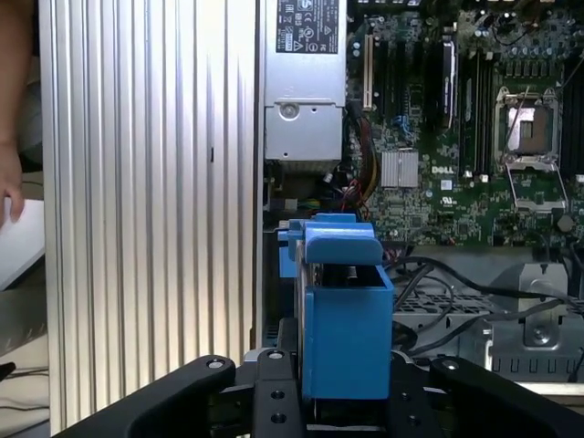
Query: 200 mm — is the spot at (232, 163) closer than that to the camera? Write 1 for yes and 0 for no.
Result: 0
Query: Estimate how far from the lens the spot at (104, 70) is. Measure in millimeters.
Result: 455
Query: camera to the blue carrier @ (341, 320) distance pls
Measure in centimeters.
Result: 9
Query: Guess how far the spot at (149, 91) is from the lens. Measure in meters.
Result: 0.46
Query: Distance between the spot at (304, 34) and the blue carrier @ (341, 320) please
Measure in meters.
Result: 0.27
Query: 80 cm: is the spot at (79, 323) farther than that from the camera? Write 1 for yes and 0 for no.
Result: 0
